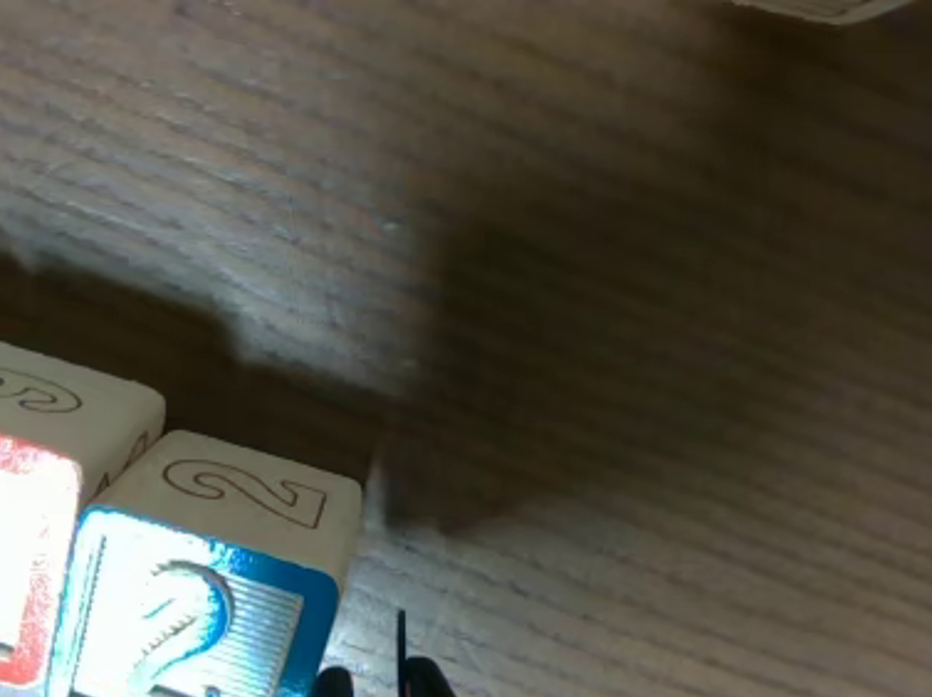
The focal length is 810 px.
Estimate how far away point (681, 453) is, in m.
0.110
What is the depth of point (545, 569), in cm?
11.6
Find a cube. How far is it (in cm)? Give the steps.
Pixel: (213, 542)
Edge pixels: (70, 566), (327, 636)
Span in the image = sqrt((327 - 70)**2 + (636 - 566)**2) = 266 px
Actual span ~ 2.9 cm
Distance from the camera = focal length * actual span / span in the image = 810 * 2.9 / 266 = 8.8 cm
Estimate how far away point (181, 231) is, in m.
0.106
